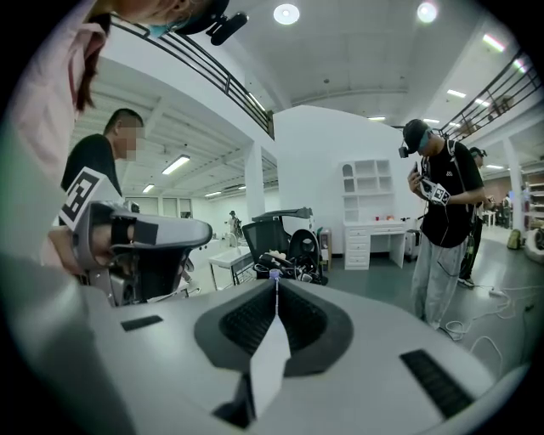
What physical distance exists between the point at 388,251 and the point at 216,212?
6.252 metres

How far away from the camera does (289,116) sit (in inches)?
103.24

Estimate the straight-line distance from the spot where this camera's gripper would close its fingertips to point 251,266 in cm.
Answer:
198.5

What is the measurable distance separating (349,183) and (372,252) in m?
1.476

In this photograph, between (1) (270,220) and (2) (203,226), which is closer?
(2) (203,226)

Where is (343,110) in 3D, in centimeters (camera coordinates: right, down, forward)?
(284.4, -456.6, 418.7)

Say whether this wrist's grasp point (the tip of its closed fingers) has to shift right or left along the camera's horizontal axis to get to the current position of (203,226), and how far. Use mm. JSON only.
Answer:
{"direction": "left", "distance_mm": 74}

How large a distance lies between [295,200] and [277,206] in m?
2.335

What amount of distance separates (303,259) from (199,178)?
15.456 feet

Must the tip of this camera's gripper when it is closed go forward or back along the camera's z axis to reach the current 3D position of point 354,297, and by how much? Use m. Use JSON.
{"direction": "back", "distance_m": 0.042}

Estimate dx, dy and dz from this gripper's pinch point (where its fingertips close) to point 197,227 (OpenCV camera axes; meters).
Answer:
(-0.079, -0.041, 0.017)

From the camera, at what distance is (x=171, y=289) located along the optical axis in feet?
0.388

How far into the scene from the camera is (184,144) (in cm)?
201.8

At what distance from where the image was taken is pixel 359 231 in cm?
179.1

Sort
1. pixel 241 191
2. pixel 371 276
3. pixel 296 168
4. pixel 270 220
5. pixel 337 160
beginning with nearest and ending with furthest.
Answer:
pixel 270 220 < pixel 371 276 < pixel 337 160 < pixel 296 168 < pixel 241 191

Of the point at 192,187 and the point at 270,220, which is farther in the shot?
the point at 192,187

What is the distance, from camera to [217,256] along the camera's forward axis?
5.593ft

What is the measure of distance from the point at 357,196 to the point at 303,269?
1.862 m

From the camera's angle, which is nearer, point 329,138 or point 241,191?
point 329,138

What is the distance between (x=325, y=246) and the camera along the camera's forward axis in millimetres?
1932

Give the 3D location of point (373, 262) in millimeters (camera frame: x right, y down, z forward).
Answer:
(1746, 858, 1930)

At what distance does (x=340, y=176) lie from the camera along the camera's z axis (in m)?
2.217

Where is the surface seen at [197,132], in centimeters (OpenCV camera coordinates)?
(-140.9, -147.9, 179.4)

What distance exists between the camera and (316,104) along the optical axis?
14.063 feet

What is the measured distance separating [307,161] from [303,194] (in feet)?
2.342

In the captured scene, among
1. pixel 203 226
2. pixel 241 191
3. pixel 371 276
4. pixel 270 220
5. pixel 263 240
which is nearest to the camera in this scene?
pixel 203 226

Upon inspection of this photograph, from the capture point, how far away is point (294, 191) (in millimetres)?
2700
